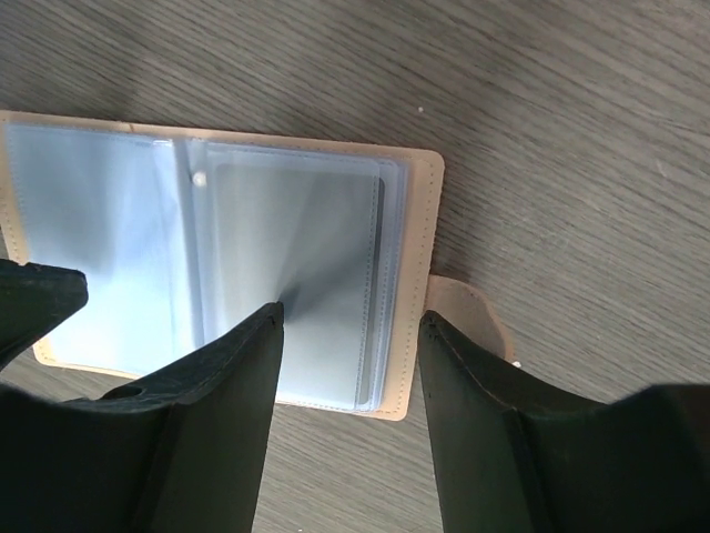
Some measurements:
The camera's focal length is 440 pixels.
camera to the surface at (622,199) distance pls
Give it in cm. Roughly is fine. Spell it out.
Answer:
Thirteen centimetres.
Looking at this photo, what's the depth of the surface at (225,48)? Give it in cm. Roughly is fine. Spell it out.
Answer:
Thirteen centimetres.
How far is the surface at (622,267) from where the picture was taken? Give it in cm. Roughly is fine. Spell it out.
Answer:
Fourteen centimetres.
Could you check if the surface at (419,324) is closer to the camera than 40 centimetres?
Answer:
Yes.
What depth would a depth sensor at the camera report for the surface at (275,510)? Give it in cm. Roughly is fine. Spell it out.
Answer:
Twenty-one centimetres.
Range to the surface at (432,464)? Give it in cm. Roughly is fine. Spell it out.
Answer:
Eighteen centimetres.
